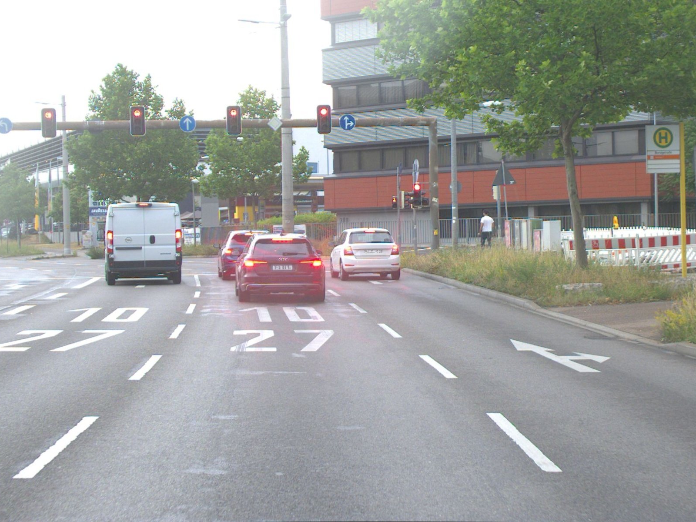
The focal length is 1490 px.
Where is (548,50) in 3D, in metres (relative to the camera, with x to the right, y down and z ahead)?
(4.02, -4.19, 29.80)

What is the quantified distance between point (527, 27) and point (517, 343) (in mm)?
12374

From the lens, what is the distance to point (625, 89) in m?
30.5

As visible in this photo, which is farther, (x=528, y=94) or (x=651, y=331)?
(x=528, y=94)

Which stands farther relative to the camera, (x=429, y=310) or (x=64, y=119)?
(x=64, y=119)

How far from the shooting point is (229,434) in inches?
435

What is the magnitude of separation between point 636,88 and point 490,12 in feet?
10.6

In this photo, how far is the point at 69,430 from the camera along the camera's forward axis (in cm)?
1135

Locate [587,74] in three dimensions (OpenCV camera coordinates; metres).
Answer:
(4.61, -3.57, 28.68)

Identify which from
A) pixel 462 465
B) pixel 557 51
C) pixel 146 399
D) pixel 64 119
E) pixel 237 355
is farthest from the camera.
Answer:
pixel 64 119

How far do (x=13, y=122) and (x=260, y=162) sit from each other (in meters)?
24.4

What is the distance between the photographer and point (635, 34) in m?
28.9

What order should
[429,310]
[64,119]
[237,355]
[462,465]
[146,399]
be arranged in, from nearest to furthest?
[462,465] → [146,399] → [237,355] → [429,310] → [64,119]

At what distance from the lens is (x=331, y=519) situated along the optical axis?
25.7 feet

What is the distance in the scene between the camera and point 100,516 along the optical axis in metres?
8.00

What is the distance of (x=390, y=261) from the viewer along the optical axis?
1621 inches

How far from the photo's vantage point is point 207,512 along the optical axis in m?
8.13

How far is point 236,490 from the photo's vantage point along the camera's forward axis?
8.75m

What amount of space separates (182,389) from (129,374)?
1.83 meters

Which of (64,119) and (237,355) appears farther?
(64,119)

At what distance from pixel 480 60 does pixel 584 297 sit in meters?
5.04

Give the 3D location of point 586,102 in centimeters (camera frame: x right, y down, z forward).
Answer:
(458, -302, 2863)

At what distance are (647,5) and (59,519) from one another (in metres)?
22.8
